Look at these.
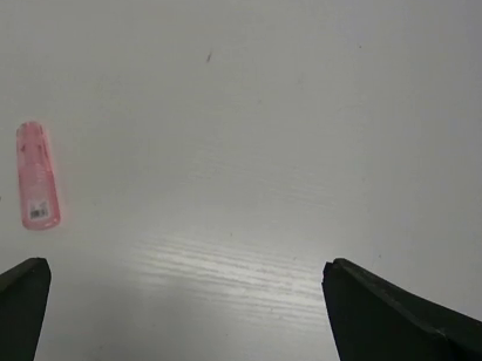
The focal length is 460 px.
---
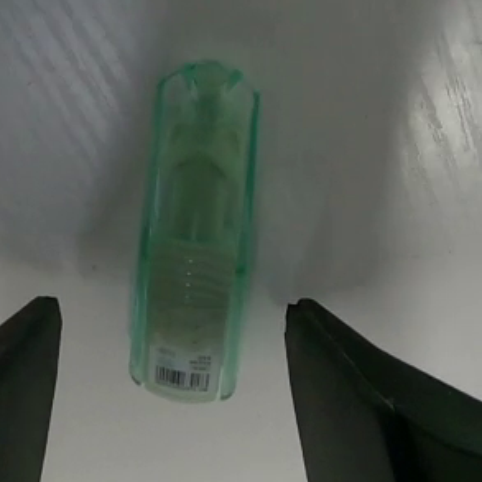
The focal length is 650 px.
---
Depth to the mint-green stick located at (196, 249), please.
13.8 cm
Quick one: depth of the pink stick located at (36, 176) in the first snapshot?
34.9 cm
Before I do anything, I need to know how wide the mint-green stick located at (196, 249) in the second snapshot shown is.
2.4 cm
